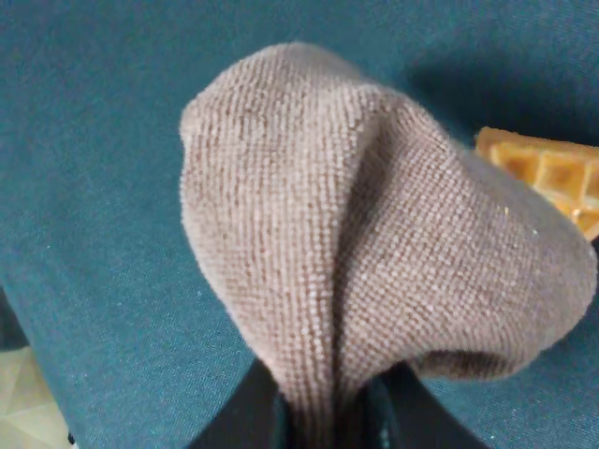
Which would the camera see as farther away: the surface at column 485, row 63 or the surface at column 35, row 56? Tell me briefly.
The surface at column 35, row 56.

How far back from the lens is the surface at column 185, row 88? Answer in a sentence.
That's 15.0 inches.

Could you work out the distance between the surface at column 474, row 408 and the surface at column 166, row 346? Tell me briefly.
Just about 8.5 inches.

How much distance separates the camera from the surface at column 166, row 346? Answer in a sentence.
I'd estimate 16.3 inches.

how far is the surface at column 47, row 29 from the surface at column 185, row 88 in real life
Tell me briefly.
~4.3 inches

